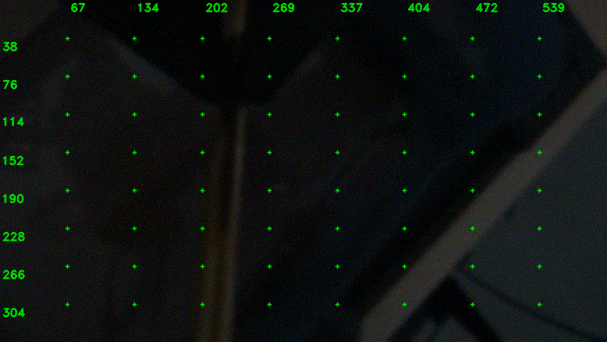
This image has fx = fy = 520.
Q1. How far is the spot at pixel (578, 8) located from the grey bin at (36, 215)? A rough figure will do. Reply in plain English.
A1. Estimated: 10 inches.

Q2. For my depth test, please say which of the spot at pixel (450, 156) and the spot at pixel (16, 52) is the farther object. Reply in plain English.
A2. Farther: the spot at pixel (450, 156)

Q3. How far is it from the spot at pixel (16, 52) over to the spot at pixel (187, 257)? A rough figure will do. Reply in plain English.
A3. roughly 4 inches

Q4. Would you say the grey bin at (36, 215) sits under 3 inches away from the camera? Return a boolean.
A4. False

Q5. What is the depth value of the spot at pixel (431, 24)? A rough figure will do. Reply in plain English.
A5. 8 inches, roughly.

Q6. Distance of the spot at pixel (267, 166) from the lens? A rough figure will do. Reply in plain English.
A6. It's 8 inches away.

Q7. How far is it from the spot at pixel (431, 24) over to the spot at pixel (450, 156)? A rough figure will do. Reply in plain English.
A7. Close to 2 inches.

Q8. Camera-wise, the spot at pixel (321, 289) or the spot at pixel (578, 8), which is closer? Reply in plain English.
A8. The spot at pixel (321, 289) is nearer the lens.

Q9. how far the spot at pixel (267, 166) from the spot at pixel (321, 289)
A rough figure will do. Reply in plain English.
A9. Around 2 inches.

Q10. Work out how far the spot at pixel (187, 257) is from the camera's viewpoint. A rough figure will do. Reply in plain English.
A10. I'd estimate 7 inches.

